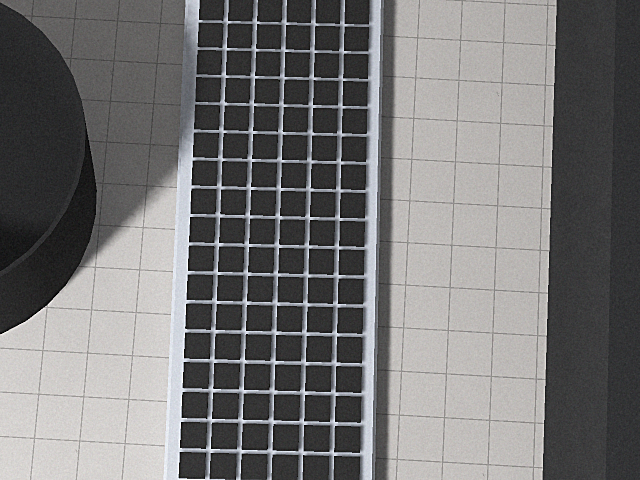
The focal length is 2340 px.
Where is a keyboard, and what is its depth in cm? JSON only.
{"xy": [276, 242], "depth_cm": 148.3}
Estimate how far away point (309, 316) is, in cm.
146.6
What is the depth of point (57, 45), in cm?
153.7
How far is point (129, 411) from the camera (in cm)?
146.4
